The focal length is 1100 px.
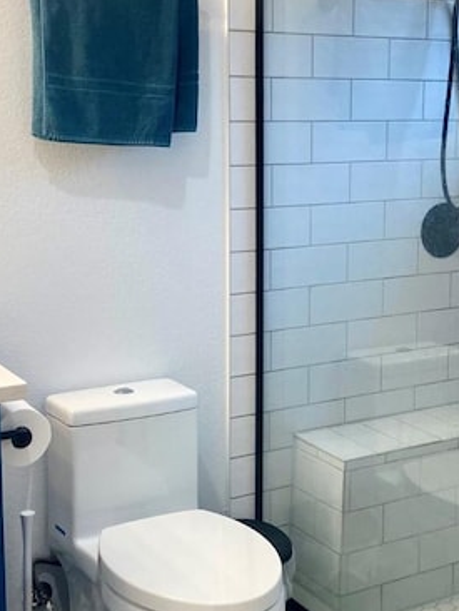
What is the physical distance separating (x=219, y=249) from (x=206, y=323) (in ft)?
0.61

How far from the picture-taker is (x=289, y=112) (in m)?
2.65

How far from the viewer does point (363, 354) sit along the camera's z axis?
8.50 ft

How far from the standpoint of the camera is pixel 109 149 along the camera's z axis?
2547mm

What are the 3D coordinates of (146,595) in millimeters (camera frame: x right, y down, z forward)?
(-161, 565, 2168)

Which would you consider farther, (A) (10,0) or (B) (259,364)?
(B) (259,364)

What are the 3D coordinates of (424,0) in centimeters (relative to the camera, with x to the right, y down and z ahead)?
(42, -65, 231)

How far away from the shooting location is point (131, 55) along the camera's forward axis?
245 cm

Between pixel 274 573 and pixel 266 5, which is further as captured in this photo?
pixel 266 5

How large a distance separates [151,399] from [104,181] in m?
0.52

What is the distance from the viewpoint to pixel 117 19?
243 centimetres

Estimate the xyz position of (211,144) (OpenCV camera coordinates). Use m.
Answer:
(-0.04, -0.39, 2.67)

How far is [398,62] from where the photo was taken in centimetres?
240

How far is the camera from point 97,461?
8.15 feet

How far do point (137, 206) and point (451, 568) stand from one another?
110cm

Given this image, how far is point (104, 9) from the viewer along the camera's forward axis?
241cm

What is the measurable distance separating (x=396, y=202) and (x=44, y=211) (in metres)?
0.79

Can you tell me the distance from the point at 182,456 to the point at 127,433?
16 centimetres

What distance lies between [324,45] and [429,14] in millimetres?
318

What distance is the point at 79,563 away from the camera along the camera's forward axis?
8.02 ft
